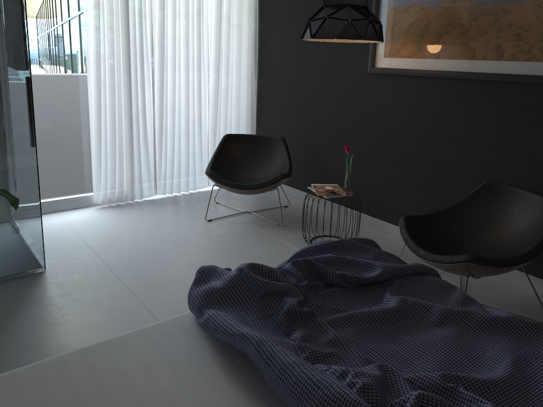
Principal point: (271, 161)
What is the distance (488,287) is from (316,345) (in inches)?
80.7

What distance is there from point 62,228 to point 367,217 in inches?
102

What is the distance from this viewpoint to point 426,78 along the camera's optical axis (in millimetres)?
3530

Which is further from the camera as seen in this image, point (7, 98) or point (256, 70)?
point (256, 70)

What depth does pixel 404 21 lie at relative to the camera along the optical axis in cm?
362

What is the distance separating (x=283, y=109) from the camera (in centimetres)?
492

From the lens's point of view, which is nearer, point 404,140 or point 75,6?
point 404,140

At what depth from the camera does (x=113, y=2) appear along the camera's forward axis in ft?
13.4

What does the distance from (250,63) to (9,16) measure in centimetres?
271

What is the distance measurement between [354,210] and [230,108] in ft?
5.82

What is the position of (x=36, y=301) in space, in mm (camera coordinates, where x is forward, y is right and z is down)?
(2733, -1369, 815)

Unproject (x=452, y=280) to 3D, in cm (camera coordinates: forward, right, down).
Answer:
(318, 123, 80)

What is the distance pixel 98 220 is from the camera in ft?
13.4

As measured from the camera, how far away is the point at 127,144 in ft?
14.7

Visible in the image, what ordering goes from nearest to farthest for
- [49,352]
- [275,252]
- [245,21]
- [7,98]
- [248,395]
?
[248,395]
[49,352]
[7,98]
[275,252]
[245,21]

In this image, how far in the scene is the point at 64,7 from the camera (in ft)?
13.2

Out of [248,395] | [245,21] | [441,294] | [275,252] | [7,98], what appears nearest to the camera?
[248,395]

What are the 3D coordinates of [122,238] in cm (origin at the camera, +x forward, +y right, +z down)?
(370, -118, 61)

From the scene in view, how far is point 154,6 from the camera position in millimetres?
4354

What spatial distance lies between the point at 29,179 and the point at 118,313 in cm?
104

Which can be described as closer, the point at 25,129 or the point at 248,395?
the point at 248,395

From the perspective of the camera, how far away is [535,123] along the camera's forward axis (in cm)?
295

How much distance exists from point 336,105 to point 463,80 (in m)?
1.25
